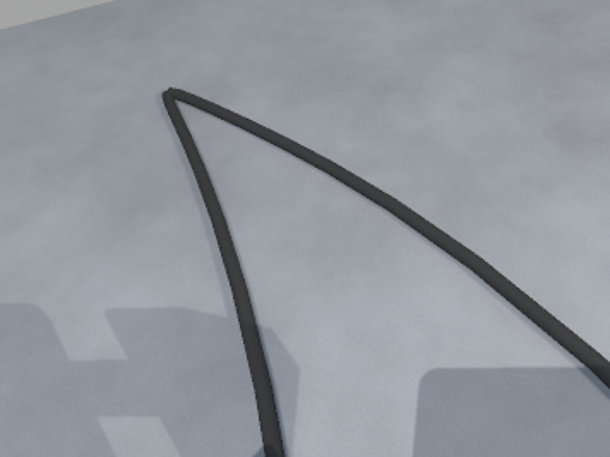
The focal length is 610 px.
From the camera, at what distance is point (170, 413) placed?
0.198 meters

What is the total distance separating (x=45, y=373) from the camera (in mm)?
215

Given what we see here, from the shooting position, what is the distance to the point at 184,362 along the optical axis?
21.1 centimetres

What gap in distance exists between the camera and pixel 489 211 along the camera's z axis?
23.8 centimetres

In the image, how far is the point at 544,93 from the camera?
0.283m

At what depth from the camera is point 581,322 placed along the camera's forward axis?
0.200 m

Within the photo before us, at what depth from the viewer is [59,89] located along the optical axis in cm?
33.8
